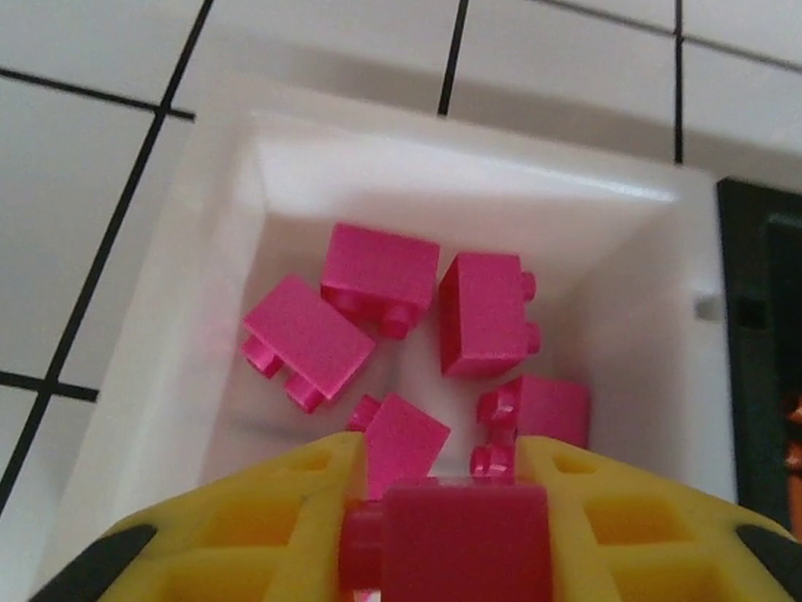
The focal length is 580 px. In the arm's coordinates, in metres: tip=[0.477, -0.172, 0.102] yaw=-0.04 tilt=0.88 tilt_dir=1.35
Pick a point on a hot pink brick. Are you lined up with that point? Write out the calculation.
Hot pink brick: pixel (454, 544)
Where the gripper would land if it went straight down: (437, 465)
Error right in the image ≈ -0.005 m (as if seen from straight overhead; perspective puts the point's pixel right of the landing spot)
Error up in the image ≈ -0.010 m
Image right, in the arm's axes = (cos(yaw), sin(yaw)) = (cos(-0.04), sin(-0.04)) = (0.999, -0.040)
Image up, in the arm's axes = (-sin(yaw), cos(yaw)) = (0.040, 0.999)
Move = error right × image right + error up × image up = -0.005 × (0.999, -0.040) + (-0.010) × (0.040, 0.999) = (-0.005, -0.010) m
Target = tip + move = (0.477, -0.172) + (-0.005, -0.010) = (0.472, -0.182) m
Distance to move = √((-0.005)² + (-0.010)²) = 0.011 m
Lined up (within 0.02 m)? 0.011 < 0.02, so yes
